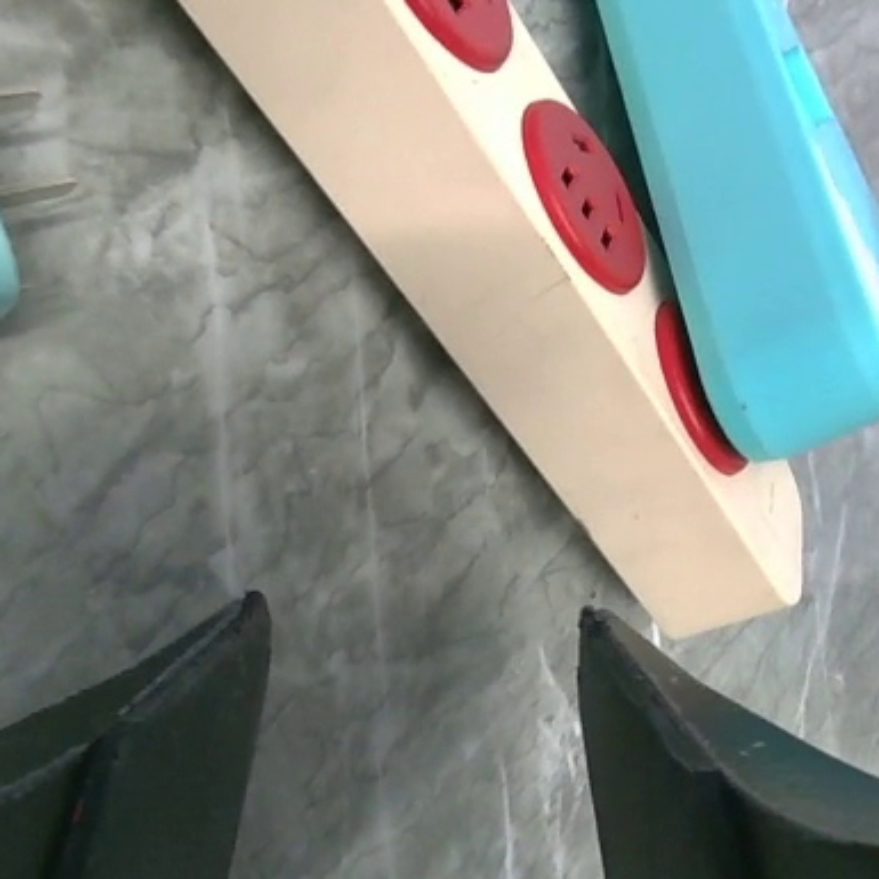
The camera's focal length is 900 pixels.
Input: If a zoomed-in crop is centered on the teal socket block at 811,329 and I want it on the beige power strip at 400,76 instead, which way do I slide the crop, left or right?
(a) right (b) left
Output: b
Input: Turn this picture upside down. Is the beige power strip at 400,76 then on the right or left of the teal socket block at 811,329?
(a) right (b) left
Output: a
